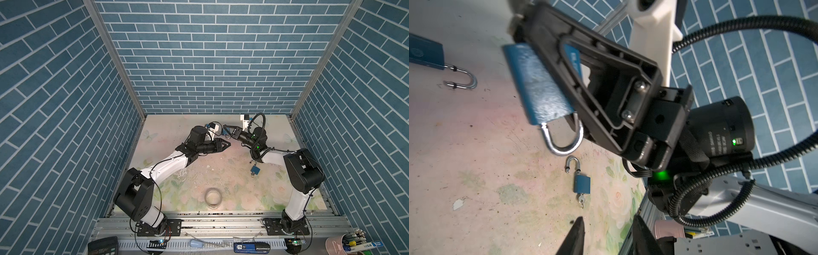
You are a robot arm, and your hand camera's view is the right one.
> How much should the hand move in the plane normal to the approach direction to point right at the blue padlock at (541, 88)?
left: 3.1 centimetres, up: 7.7 centimetres
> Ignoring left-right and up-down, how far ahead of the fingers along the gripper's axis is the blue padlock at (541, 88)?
1.0 centimetres
